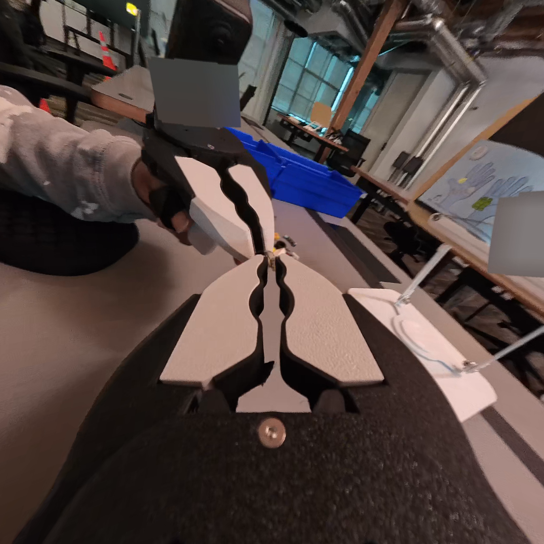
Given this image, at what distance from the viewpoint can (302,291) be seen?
9.7 centimetres

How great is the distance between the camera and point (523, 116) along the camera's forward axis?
1.058ft

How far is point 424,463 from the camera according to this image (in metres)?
0.04

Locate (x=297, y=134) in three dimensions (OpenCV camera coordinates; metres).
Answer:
(0.387, -2.051, 3.410)

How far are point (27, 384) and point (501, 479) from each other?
44.3cm

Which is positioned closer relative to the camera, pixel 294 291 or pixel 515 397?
pixel 294 291

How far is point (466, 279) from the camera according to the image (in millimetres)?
1432

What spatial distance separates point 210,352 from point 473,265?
1766 millimetres

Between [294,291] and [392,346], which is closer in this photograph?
[392,346]

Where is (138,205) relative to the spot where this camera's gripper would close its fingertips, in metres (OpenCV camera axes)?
(-0.135, -0.059, 0.087)

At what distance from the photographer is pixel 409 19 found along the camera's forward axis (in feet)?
10.90

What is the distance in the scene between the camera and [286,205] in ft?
2.16

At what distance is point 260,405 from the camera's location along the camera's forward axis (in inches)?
8.03

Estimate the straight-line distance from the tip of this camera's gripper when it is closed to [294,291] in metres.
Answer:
0.05

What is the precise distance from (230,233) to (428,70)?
20.214ft

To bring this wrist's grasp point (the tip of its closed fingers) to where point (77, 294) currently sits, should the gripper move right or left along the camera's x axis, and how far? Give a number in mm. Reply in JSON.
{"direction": "left", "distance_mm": 184}

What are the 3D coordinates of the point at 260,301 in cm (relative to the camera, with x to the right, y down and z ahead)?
(-0.5, 1.3, 10.1)

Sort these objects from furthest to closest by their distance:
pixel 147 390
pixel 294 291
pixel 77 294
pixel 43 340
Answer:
pixel 77 294
pixel 43 340
pixel 294 291
pixel 147 390

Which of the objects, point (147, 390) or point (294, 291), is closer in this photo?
point (147, 390)

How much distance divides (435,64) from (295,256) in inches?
229.37

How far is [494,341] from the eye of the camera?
187.0 cm

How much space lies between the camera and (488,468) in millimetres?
246

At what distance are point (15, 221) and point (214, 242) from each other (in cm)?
22.5

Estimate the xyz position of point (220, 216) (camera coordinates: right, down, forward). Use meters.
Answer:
(-0.033, -0.035, 0.144)

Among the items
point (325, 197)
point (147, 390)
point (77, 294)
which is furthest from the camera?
point (325, 197)

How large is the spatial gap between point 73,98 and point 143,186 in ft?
2.19

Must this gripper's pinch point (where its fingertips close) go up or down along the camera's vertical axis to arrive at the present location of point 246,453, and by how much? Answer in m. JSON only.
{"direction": "down", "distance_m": 0.045}
